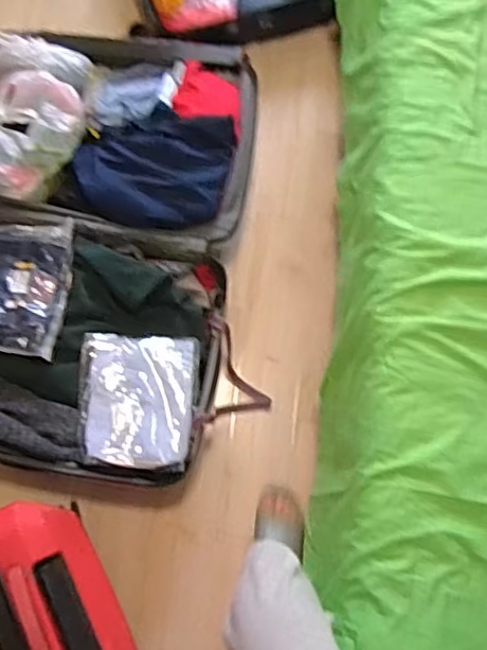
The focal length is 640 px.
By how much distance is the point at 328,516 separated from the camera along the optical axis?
121.6 cm

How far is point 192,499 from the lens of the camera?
150.6cm

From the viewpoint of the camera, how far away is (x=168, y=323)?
4.890 ft

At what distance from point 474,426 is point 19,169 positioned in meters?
1.134

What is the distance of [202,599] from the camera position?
57.66 inches

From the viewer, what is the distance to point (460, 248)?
48.83 inches

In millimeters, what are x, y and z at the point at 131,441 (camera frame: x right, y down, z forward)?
(-249, 252, 1375)

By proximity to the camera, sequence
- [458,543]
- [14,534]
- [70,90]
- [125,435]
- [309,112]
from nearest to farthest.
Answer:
[14,534]
[458,543]
[125,435]
[70,90]
[309,112]

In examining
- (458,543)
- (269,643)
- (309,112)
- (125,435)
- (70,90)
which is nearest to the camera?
(269,643)

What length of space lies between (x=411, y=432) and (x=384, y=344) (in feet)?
0.550

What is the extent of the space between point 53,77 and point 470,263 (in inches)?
42.74

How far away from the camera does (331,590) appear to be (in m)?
1.109

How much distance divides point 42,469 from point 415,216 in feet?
3.195

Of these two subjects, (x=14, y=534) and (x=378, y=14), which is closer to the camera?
(x=14, y=534)

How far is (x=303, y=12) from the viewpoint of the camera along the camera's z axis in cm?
184.4

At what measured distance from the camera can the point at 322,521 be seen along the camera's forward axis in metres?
1.247

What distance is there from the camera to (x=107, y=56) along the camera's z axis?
1661 mm

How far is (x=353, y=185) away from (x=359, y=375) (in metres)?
0.461

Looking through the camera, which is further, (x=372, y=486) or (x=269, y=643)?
(x=372, y=486)

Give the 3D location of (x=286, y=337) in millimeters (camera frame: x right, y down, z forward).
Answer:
(99, 30, 1631)

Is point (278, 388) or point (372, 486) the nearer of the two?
point (372, 486)

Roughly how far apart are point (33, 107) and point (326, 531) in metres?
1.166

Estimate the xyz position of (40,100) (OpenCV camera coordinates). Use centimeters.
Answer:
(-50.4, -55.5, 151.6)
